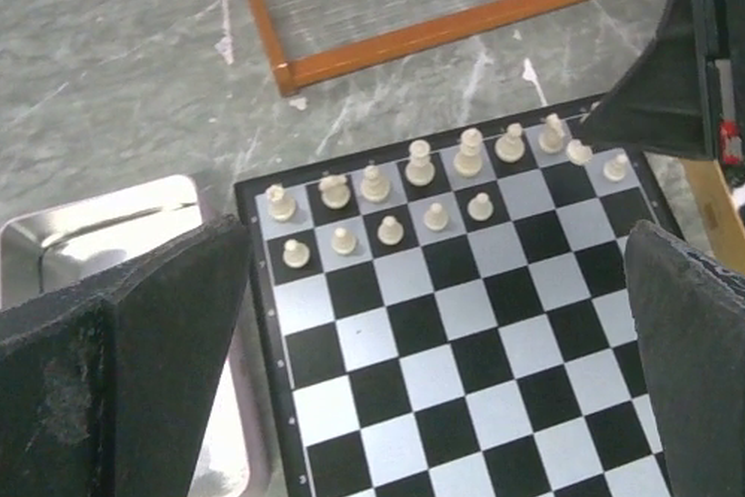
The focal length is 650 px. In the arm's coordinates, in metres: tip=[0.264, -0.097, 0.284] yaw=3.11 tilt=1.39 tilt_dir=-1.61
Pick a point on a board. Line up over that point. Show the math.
Board: at (460, 387)
Spot straight below the gripper: (421, 395)
Offset right in the image ≈ 0.023 m
Offset up in the image ≈ 0.006 m
Image right, in the arm's axes = (cos(yaw), sin(yaw)) = (cos(3.11), sin(3.11)) = (-1.000, 0.032)
Image up, in the arm's axes = (-sin(yaw), cos(yaw)) = (-0.032, -1.000)
Move = offset right · image right + offset up · image up = 0.023 · (-1.000, 0.032) + 0.006 · (-0.032, -1.000) = (-0.023, -0.005) m
Goal = tip + move = (0.264, -0.097) + (-0.023, -0.005) = (0.241, -0.102) m
Distance to move = √((-0.023)² + (-0.005)²) = 0.024 m
Lined up already (within 0.02 m)? 0.024 ≥ 0.02, so no
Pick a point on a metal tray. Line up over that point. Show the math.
Metal tray: at (64, 242)
Spot straight below the gripper: (421, 395)
Offset right in the image ≈ -0.233 m
Offset up in the image ≈ 0.089 m
Image right, in the arm's axes = (cos(yaw), sin(yaw)) = (cos(3.11), sin(3.11)) = (-1.000, 0.032)
Image up, in the arm's axes = (-sin(yaw), cos(yaw)) = (-0.032, -1.000)
Move = offset right · image right + offset up · image up = -0.233 · (-1.000, 0.032) + 0.089 · (-0.032, -1.000) = (0.230, -0.096) m
Goal = tip + move = (0.264, -0.097) + (0.230, -0.096) = (0.494, -0.193) m
Distance to move = √(0.230² + (-0.096)²) = 0.249 m
Lined up already (within 0.02 m)? 0.249 ≥ 0.02, so no
